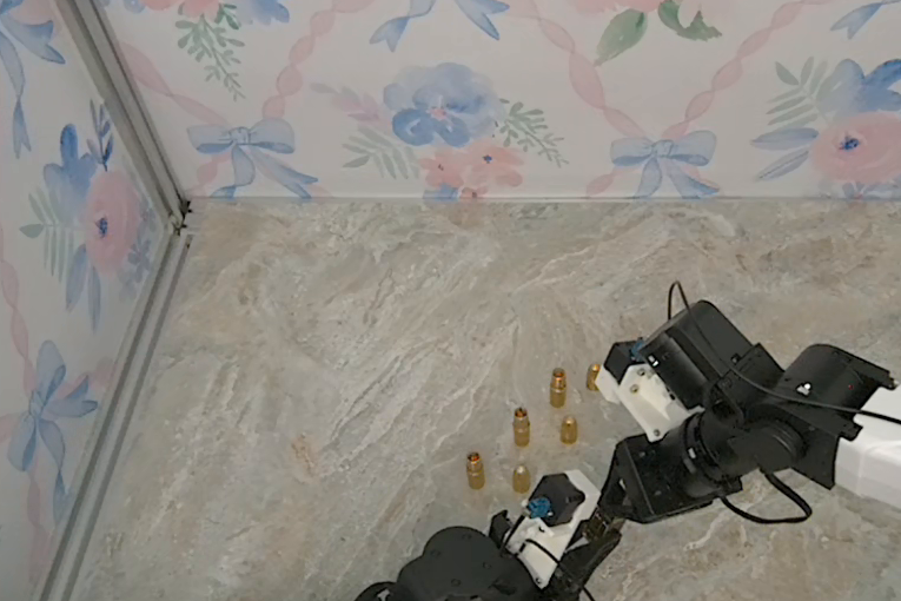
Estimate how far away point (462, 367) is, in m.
1.07
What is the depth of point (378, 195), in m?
1.25
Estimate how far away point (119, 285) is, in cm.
114.7
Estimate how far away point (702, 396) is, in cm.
60.7
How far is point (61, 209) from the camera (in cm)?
100.2
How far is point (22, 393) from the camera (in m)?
0.93
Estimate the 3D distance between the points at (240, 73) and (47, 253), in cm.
31.5
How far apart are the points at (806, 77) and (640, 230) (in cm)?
29.0
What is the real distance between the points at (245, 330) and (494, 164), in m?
0.40
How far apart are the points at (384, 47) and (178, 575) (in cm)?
64.2
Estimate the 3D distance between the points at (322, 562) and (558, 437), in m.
0.29
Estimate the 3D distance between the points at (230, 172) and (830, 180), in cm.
84.8
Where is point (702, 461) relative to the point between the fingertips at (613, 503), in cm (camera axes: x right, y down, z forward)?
5.7, -6.1, -12.1
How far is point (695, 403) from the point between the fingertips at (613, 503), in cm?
18.4
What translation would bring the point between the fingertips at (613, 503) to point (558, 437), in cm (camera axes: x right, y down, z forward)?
-4.4, -2.2, 22.2
